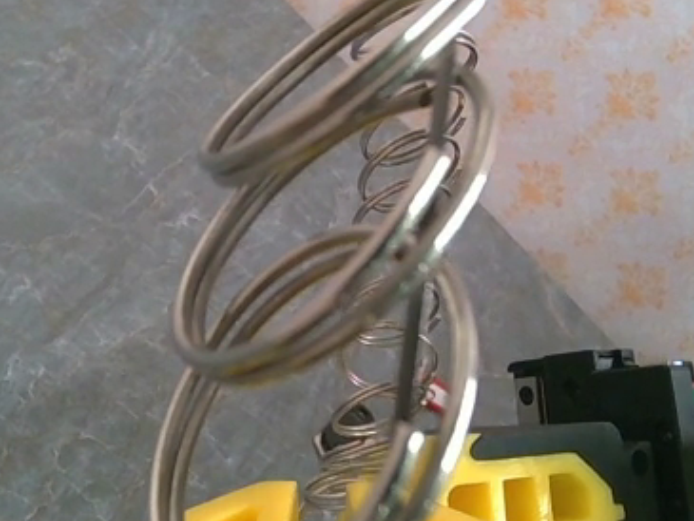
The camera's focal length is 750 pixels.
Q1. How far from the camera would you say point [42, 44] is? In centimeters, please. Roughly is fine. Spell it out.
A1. fifty-one centimetres

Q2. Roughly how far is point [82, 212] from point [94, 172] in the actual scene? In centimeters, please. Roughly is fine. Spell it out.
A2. four centimetres

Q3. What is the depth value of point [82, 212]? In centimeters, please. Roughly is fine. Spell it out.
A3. forty-three centimetres

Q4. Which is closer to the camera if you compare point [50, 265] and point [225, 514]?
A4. point [225, 514]

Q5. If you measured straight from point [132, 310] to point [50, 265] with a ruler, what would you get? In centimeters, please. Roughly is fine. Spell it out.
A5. five centimetres

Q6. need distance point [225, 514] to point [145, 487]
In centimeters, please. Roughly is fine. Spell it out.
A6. twenty-eight centimetres

